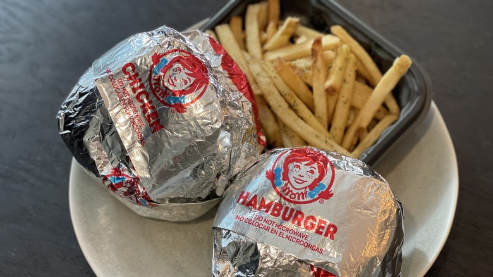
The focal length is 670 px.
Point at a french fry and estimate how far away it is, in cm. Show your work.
Pixel: (289, 113)
Edges: (249, 62), (347, 155)
Size in the image = √((347 - 249)² + (155 - 62)²) = 135 px
Real size ≈ 7.5 cm
Depth = focal length · real size / size in the image = 670 · 7.5 / 135 = 37.2 cm
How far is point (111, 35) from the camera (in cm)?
47.5
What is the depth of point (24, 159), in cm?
41.6
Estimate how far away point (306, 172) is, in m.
0.33
